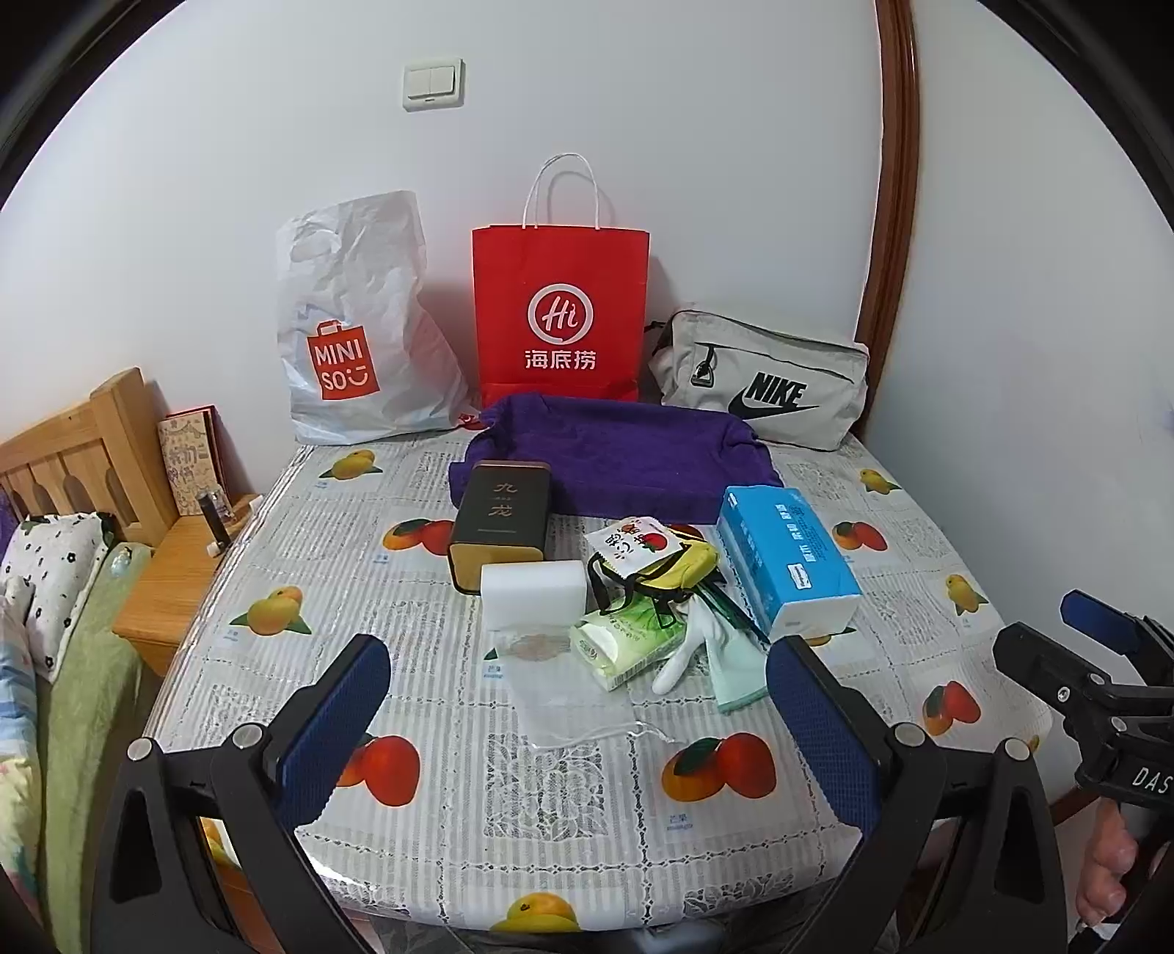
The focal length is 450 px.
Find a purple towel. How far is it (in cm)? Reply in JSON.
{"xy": [616, 456], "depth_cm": 56.8}
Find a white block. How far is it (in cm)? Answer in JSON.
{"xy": [535, 591], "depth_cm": 33.5}
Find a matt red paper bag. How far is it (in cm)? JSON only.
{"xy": [562, 308], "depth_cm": 54.7}
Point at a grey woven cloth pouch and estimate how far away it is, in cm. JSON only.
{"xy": [764, 381], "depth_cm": 59.3}
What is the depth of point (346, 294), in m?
0.425
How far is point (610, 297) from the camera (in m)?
0.540
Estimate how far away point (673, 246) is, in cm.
62.0
